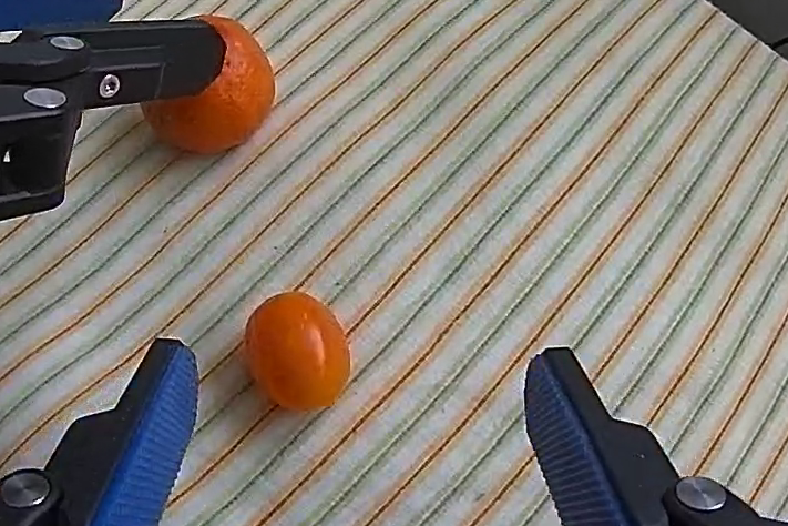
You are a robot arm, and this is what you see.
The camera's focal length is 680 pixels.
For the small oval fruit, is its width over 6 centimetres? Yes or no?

no

